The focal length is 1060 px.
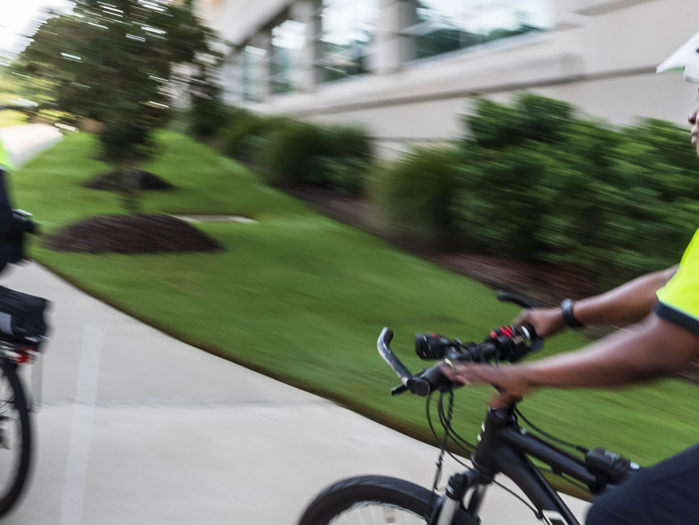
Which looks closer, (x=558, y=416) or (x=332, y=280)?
(x=558, y=416)

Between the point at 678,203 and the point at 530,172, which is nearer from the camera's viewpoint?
the point at 678,203

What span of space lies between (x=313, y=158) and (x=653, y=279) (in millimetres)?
15146

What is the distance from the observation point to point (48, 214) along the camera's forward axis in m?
14.7

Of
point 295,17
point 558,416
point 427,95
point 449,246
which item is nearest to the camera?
point 558,416

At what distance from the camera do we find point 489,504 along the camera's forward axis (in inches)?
165

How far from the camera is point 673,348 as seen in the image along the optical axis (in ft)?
5.62

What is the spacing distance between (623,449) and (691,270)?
3.56 metres

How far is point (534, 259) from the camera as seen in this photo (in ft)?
32.8

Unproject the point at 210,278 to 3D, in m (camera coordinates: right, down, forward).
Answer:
(-1.25, 0.14, 9.85)

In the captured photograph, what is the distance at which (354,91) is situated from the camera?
65.0 feet

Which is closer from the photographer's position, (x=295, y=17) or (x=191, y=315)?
(x=191, y=315)

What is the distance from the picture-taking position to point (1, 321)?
4.04m

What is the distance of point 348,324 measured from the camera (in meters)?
7.97

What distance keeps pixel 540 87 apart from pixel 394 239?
2.49m

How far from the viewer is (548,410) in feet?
18.9

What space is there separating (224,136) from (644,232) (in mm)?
17241

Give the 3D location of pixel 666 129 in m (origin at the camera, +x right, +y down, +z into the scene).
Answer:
(2.38, -1.00, 7.76)

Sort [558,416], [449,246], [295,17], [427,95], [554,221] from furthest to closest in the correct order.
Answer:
[295,17] > [427,95] > [449,246] > [554,221] > [558,416]

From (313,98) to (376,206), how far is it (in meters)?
11.3

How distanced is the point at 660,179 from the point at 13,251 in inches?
181

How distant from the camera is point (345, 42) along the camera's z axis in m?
21.3

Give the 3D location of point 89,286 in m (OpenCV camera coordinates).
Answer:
(-2.15, 0.20, 9.16)
